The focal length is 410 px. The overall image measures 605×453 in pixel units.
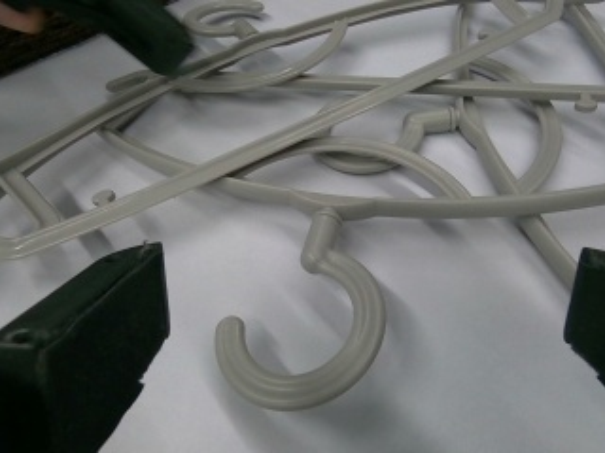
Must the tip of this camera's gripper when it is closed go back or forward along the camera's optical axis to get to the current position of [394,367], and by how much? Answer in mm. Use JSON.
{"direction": "forward", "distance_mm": 48}

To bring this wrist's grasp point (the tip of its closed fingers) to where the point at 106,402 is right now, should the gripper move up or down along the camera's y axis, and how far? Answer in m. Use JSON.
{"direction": "down", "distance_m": 0.024}

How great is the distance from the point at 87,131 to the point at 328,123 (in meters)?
0.149

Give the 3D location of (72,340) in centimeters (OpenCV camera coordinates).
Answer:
(-3.4, 1.7, 6.3)

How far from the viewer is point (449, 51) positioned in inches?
10.75

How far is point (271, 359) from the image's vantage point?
16.8cm

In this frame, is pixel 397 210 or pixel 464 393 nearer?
pixel 464 393

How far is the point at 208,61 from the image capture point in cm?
27.9

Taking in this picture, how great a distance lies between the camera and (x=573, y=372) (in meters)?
0.150

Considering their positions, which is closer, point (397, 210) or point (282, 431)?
point (282, 431)

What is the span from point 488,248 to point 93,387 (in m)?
0.168

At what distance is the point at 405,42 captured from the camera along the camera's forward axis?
0.285 metres

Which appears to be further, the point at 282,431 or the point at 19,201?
the point at 19,201

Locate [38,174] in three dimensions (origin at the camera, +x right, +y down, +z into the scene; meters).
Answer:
(-0.154, -0.030, 0.247)

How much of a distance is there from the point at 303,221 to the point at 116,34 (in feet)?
0.407

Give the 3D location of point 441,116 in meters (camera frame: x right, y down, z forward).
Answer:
(0.077, -0.061, 0.224)

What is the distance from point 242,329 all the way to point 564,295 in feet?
0.445

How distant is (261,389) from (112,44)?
0.946ft

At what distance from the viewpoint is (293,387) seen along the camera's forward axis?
0.501ft

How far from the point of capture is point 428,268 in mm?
183

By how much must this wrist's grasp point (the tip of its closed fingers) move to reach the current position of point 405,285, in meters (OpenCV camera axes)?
(0.031, 0.020, 0.068)

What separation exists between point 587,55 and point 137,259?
0.302 meters

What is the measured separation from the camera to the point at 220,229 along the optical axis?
8.24 inches

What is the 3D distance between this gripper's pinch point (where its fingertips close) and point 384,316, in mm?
64

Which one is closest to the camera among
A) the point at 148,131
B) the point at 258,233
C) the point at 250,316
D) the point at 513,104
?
the point at 250,316

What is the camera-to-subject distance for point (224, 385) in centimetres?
16.4

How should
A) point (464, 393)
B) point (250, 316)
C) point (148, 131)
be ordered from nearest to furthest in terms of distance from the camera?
point (464, 393), point (250, 316), point (148, 131)
